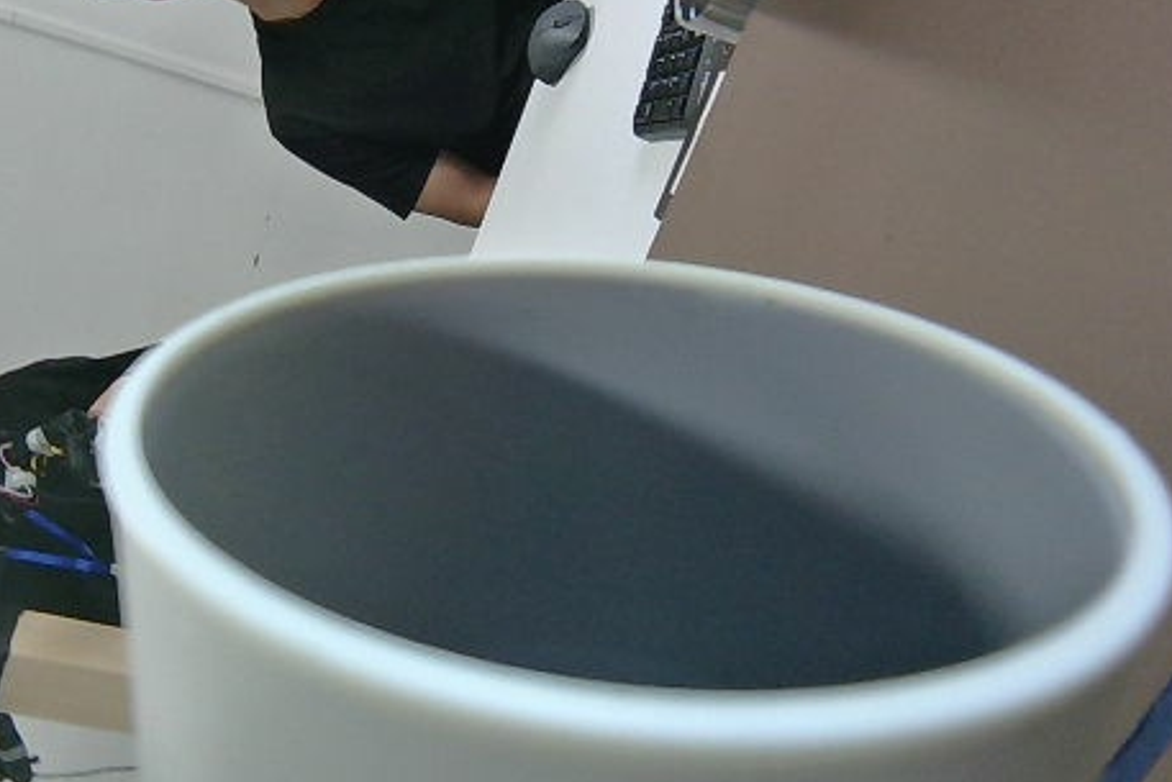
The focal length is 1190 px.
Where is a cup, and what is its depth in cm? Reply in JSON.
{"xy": [652, 616], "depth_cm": 14.5}
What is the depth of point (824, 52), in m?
0.536
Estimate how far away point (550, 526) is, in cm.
14.5
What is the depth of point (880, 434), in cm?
12.6
